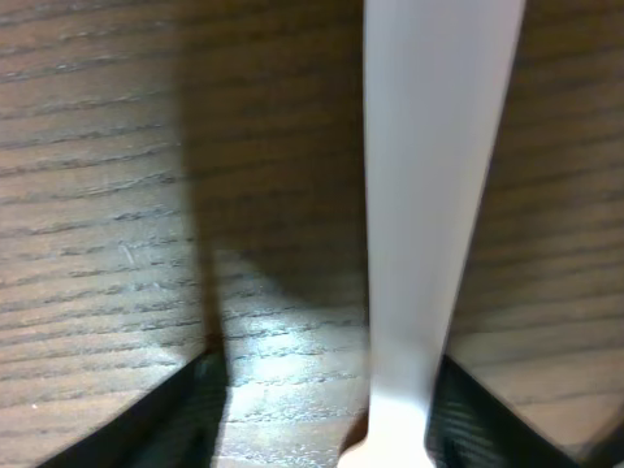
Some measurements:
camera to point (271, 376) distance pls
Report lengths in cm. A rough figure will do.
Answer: Roughly 10 cm.
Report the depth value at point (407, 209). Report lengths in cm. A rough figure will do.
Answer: Roughly 8 cm.
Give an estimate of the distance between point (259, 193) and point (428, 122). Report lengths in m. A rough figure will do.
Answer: Roughly 0.03 m.
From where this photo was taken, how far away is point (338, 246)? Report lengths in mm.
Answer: Roughly 83 mm.
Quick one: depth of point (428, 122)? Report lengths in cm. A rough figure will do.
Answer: Roughly 7 cm.
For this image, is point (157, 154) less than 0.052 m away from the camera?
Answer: Nope.
